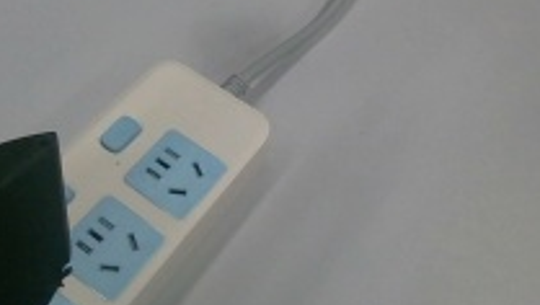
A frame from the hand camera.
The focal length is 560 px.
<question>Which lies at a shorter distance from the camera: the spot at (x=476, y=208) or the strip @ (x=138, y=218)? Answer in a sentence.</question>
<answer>It's the strip @ (x=138, y=218).</answer>
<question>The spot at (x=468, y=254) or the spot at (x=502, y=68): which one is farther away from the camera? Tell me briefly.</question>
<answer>Probably the spot at (x=502, y=68).</answer>
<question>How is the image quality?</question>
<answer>The image is somewhat soft and low in resolution, with dim, muted lighting.</answer>
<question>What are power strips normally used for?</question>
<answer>Powering several electrical devices</answer>
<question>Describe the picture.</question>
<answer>A white power strip with light blue sockets and a grey cord lies on a plain pale surface, with a dark object at the left edge.</answer>
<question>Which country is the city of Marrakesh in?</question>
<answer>Morocco</answer>
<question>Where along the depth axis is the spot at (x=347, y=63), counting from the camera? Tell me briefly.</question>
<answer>32.9 cm or so.</answer>
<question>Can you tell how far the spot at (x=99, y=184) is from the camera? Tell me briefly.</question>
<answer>Somewhere near 24.7 cm.</answer>
